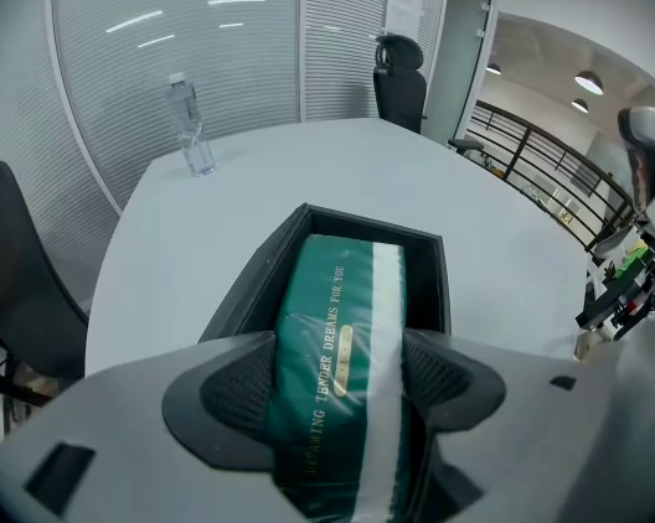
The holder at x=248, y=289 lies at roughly 11.1 centimeters from the camera.
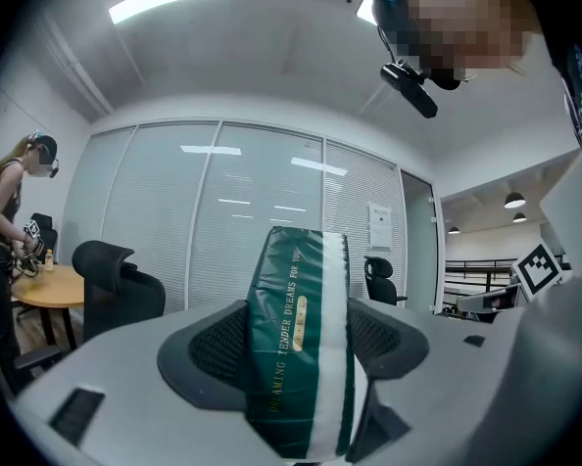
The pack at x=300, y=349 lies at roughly 7.1 centimeters from the camera.
